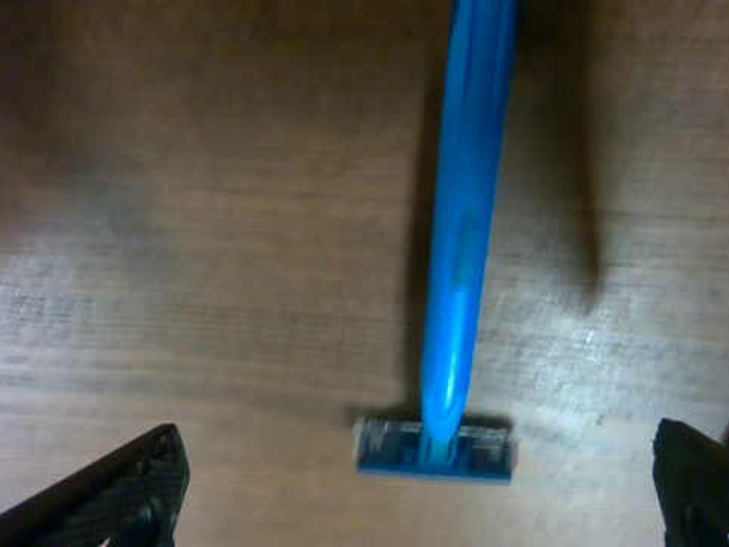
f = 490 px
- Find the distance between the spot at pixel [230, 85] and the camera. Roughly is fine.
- roughly 0.10 m
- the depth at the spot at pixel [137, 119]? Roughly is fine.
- roughly 0.10 m
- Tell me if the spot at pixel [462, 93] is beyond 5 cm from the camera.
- yes
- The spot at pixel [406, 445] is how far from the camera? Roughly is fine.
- roughly 0.13 m
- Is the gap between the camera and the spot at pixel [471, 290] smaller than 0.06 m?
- no
